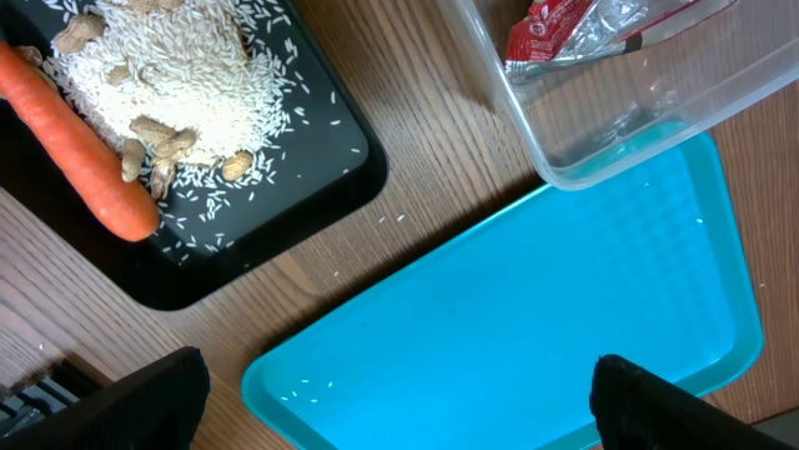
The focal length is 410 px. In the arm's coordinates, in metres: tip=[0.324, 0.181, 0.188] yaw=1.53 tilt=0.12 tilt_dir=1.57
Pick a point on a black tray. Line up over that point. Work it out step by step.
Black tray: at (301, 204)
Going straight down, the gripper lands at: (363, 148)
Error right in the picture ≈ -0.044 m
Error up in the picture ≈ -0.039 m
Picture right, in the arm's axes = (cos(yaw), sin(yaw)) = (cos(1.53), sin(1.53)) = (0.041, 0.999)
Picture up, in the arm's axes = (-sin(yaw), cos(yaw)) = (-0.999, 0.041)
Move = error right × picture right + error up × picture up = -0.044 × (0.041, 0.999) + (-0.039) × (-0.999, 0.041) = (0.037, -0.046) m
Target = tip + move = (0.324, 0.181) + (0.037, -0.046) = (0.361, 0.135) m
Distance to move = √(0.037² + (-0.046)²) = 0.059 m
Lined up before moving (within 0.02 m)? 0.059 ≥ 0.02, so no
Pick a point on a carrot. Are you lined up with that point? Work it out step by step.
Carrot: at (120, 204)
Going straight down, the gripper lands at: (363, 148)
Error right in the picture ≈ -0.147 m
Error up in the picture ≈ -0.023 m
Picture right, in the arm's axes = (cos(yaw), sin(yaw)) = (cos(1.53), sin(1.53)) = (0.041, 0.999)
Picture up, in the arm's axes = (-sin(yaw), cos(yaw)) = (-0.999, 0.041)
Move = error right × picture right + error up × picture up = -0.147 × (0.041, 0.999) + (-0.023) × (-0.999, 0.041) = (0.017, -0.148) m
Target = tip + move = (0.324, 0.181) + (0.017, -0.148) = (0.341, 0.033) m
Distance to move = √(0.017² + (-0.148)²) = 0.149 m
Lined up (within 0.02 m)? 0.149 ≥ 0.02, so no
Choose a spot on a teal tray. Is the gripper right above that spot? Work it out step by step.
Teal tray: at (445, 364)
Going straight down, the gripper lands at: (363, 148)
Error right in the picture ≈ 0.067 m
Error up in the picture ≈ -0.199 m
Picture right, in the arm's axes = (cos(yaw), sin(yaw)) = (cos(1.53), sin(1.53)) = (0.041, 0.999)
Picture up, in the arm's axes = (-sin(yaw), cos(yaw)) = (-0.999, 0.041)
Move = error right × picture right + error up × picture up = 0.067 × (0.041, 0.999) + (-0.199) × (-0.999, 0.041) = (0.202, 0.059) m
Target = tip + move = (0.324, 0.181) + (0.202, 0.059) = (0.526, 0.240) m
Distance to move = √(0.202² + 0.059²) = 0.210 m
Lined up (within 0.02 m)? 0.210 ≥ 0.02, so no
